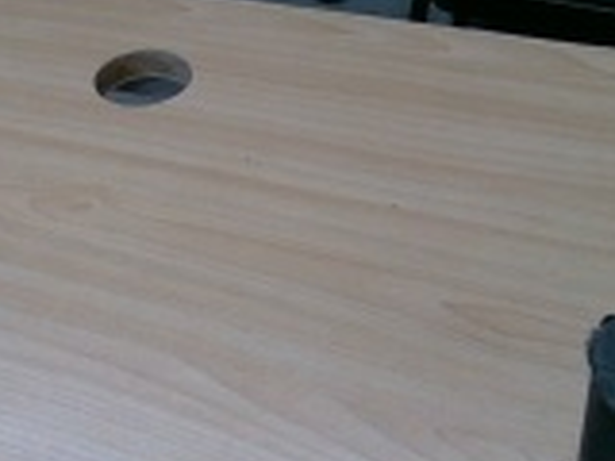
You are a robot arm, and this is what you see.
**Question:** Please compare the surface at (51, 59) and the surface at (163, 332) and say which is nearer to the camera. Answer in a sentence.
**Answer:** It looks like the surface at (163, 332) is nearer.

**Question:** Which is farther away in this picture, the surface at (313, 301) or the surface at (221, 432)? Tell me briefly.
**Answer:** Farther: the surface at (313, 301)

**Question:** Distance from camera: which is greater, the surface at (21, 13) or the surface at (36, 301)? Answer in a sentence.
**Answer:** The farther one is the surface at (21, 13).

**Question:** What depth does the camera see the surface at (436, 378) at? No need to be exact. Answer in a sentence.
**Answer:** It's roughly 12in from the lens.

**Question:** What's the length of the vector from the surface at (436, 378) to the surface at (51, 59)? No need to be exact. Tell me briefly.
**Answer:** ~10in

